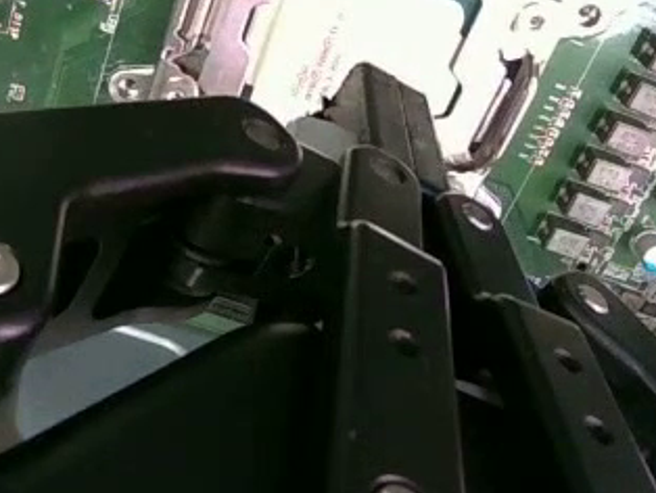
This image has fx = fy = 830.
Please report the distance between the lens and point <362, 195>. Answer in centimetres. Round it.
I'd say 11 centimetres.
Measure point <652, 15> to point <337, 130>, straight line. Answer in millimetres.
The distance is about 94 millimetres.
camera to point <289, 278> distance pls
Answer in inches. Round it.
Somewhere near 4 inches.
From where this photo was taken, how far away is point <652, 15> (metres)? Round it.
0.19 metres or so.
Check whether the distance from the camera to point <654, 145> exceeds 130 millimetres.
Yes.
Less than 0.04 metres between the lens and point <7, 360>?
No.
